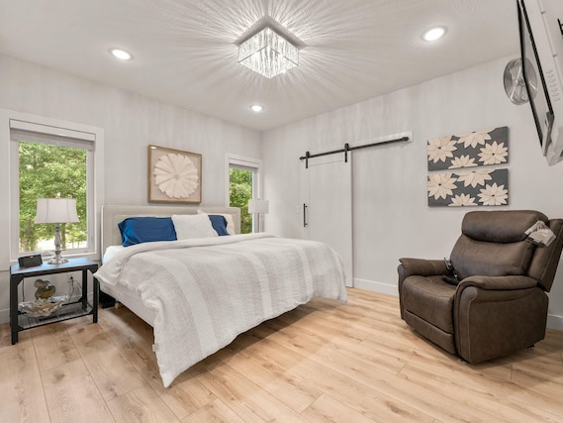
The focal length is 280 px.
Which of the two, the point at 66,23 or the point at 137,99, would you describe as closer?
the point at 66,23

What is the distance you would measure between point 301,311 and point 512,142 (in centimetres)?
275

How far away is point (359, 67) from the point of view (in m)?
2.95

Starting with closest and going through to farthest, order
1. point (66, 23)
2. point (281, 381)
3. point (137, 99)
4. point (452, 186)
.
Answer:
point (281, 381) < point (66, 23) < point (452, 186) < point (137, 99)

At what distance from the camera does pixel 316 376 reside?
1.80 meters

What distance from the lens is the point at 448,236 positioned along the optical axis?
3034 millimetres

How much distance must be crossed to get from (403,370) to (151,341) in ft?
6.47

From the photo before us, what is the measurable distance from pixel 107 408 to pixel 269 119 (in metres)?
4.11

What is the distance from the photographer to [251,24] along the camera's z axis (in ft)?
7.51

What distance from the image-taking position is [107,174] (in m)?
3.47

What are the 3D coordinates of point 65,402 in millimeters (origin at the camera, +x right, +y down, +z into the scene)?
(-1211, 1076, 1616)

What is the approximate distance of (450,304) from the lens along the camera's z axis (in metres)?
1.87

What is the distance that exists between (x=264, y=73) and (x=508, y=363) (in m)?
3.17

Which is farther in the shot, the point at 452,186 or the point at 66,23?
the point at 452,186

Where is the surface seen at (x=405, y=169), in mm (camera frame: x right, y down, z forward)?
(1571, -526, 3405)

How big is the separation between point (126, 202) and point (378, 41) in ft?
11.2

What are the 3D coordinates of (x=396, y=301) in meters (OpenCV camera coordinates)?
(1.36, 1.06, 3.19)

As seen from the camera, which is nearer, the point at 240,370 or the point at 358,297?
the point at 240,370

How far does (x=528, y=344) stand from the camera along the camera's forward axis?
6.20 ft

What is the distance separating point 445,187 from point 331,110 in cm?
205

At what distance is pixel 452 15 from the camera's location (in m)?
2.13

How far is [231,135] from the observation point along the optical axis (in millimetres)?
4784

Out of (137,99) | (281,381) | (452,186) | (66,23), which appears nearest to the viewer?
(281,381)
